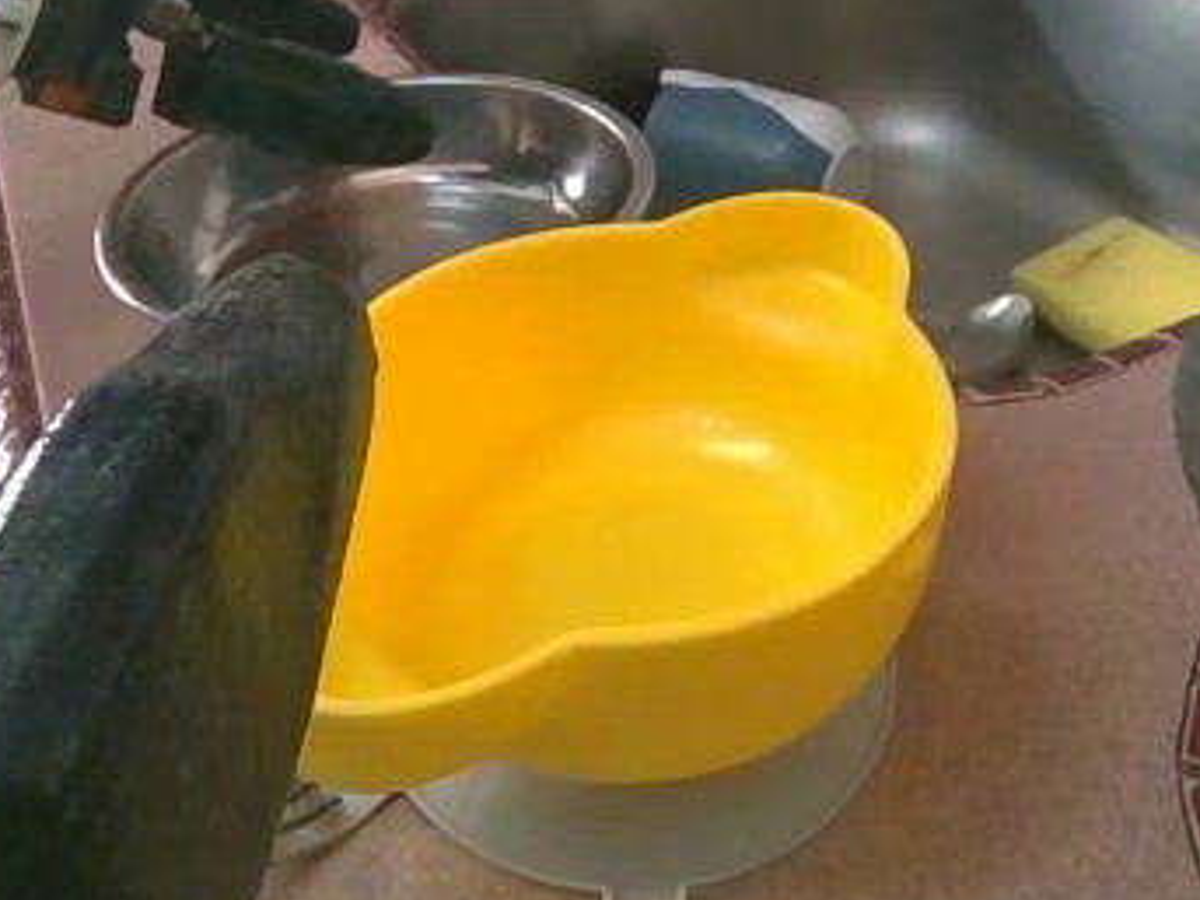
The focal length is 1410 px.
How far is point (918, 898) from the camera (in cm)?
22.4
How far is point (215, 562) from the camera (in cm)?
6.8
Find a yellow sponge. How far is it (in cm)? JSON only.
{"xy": [1117, 285], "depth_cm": 60.7}
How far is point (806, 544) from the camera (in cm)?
26.0
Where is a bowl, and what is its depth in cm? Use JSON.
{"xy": [526, 155], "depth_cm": 41.4}
